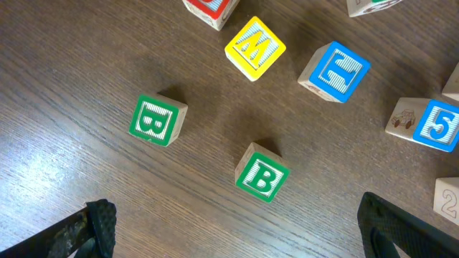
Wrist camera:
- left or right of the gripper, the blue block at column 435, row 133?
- Right
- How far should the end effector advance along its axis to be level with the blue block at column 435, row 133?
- ~0.069 meters
